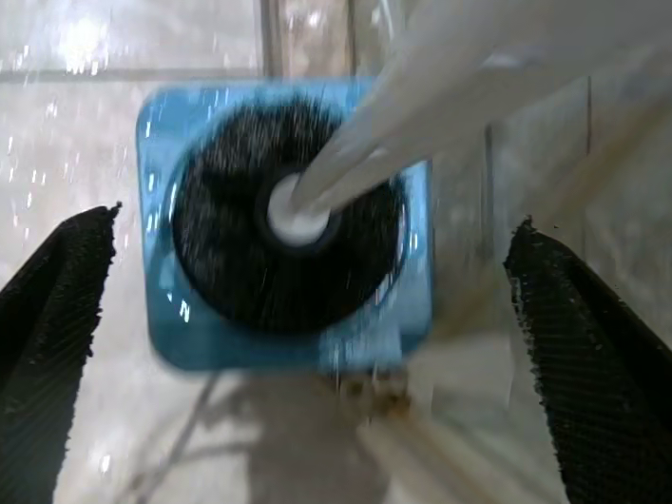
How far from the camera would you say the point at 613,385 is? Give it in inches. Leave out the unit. 3.6
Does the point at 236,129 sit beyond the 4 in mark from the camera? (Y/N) Y
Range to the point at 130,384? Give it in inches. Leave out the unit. 14.5
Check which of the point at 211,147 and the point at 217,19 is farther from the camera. point at 217,19
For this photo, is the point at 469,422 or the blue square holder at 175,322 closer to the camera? blue square holder at 175,322
